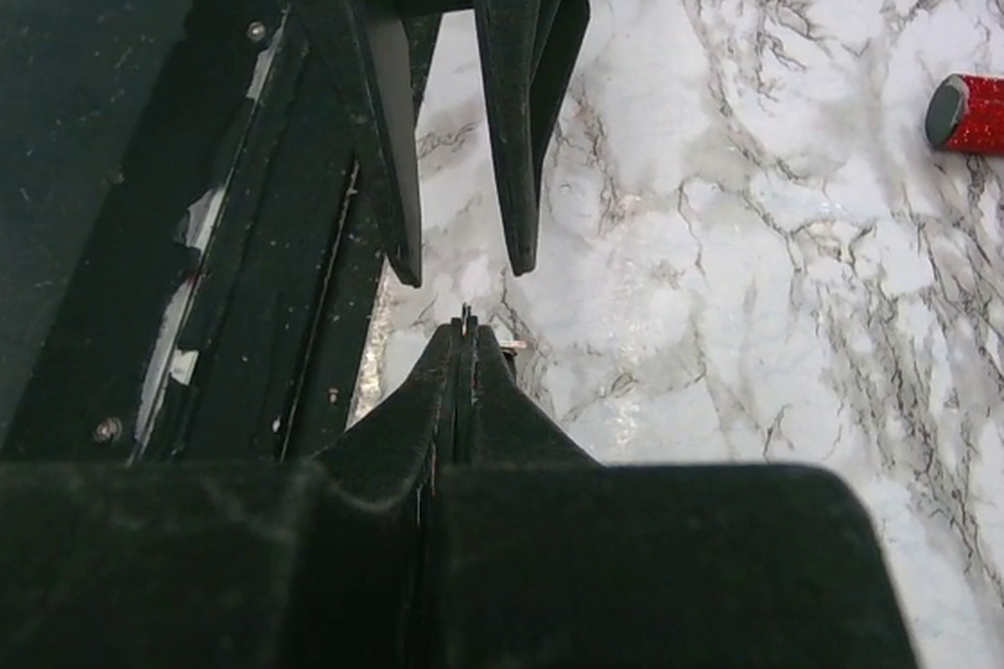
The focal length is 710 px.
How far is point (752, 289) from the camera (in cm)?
34.7
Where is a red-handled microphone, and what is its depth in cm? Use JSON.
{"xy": [1001, 117], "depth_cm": 35.3}
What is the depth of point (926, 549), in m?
0.293
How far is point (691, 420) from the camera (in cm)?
31.9
